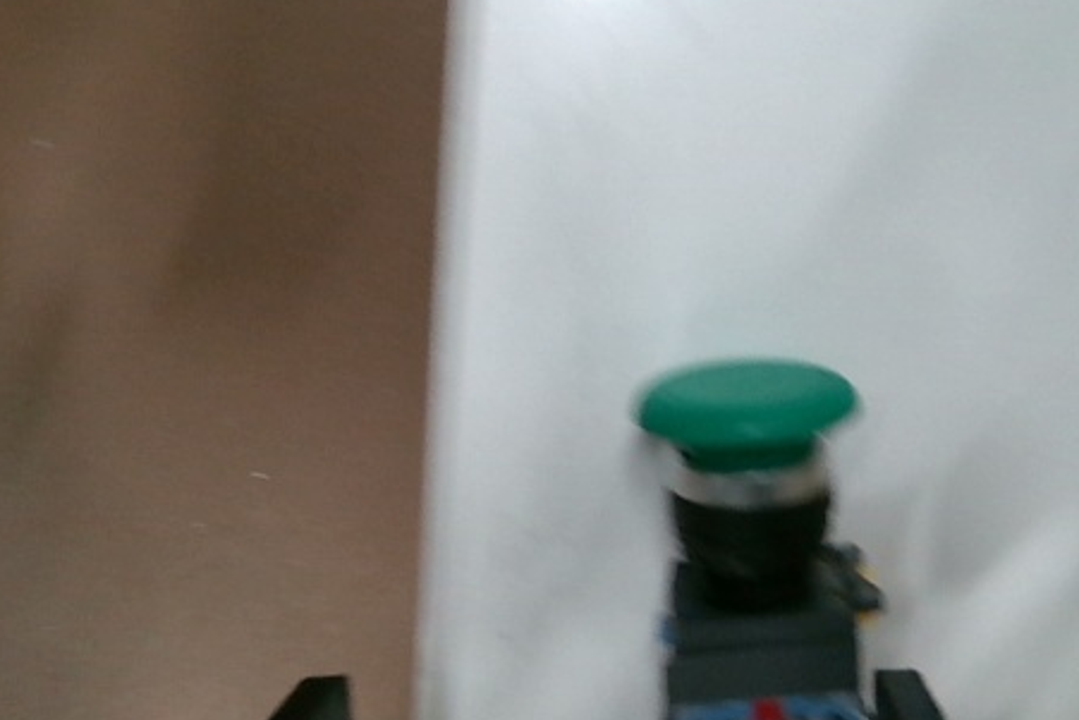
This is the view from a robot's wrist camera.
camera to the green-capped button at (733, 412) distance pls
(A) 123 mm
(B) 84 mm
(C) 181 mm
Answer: C
